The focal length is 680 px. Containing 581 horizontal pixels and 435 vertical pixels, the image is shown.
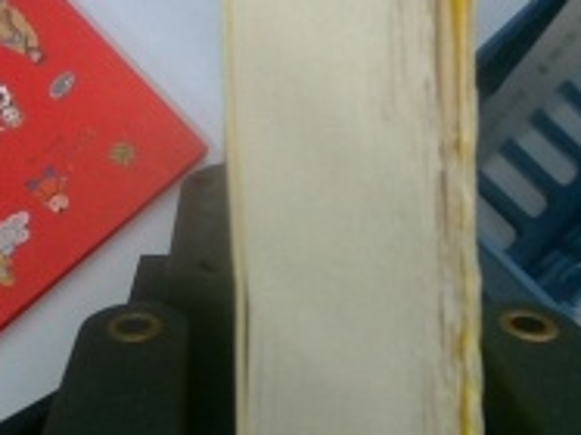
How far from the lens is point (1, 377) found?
0.289 m

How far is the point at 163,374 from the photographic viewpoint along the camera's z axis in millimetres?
66

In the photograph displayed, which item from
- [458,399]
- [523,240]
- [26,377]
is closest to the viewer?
[458,399]

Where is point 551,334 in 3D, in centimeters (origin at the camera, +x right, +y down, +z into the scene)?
(2.8, 1.3, 7.7)

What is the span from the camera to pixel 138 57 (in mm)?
326

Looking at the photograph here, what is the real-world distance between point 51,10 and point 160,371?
0.292m

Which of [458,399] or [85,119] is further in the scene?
[85,119]

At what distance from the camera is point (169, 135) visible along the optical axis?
1.018ft

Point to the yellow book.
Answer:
[352, 110]

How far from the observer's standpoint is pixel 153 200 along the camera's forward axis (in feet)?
1.016

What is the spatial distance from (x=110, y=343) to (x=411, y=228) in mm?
33

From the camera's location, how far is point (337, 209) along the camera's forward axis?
6.6cm

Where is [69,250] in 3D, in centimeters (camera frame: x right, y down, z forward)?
(-9.8, 1.4, 29.4)

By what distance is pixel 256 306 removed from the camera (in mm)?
68

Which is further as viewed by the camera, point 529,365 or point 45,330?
point 45,330

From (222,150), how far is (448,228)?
26.4 centimetres

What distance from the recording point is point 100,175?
0.990 ft
